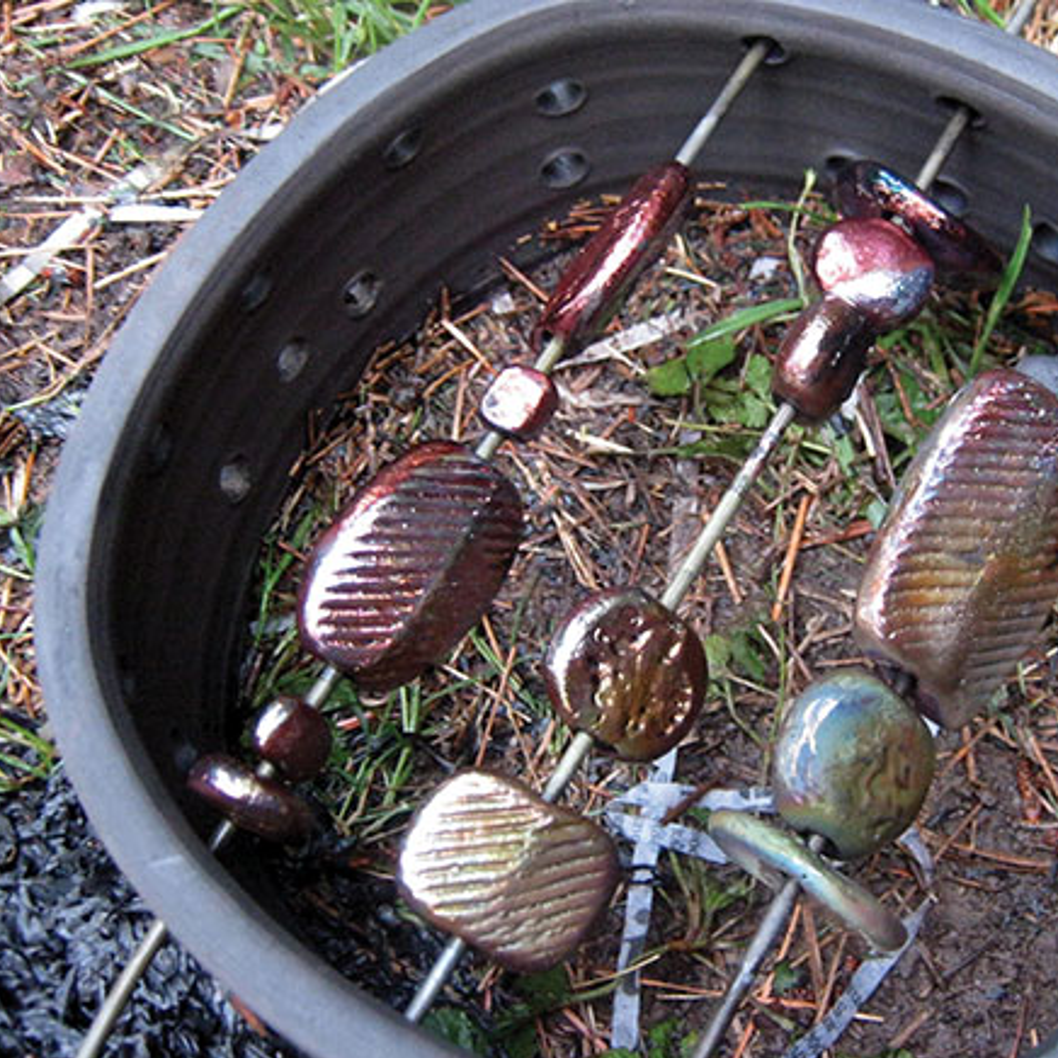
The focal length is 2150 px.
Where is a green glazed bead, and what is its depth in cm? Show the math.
Position in the image: (809, 874)
Edge pixels: (712, 816), (903, 940)
Apparent size = √((903 - 712)² + (940 - 816)²) = 228 px
Real size ≈ 3.0 cm
Depth = focal length × real size / apparent size = 2150 × 3.0 / 228 = 28.3 cm
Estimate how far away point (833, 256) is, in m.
0.326
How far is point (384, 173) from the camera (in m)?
0.336
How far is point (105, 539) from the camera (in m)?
0.297
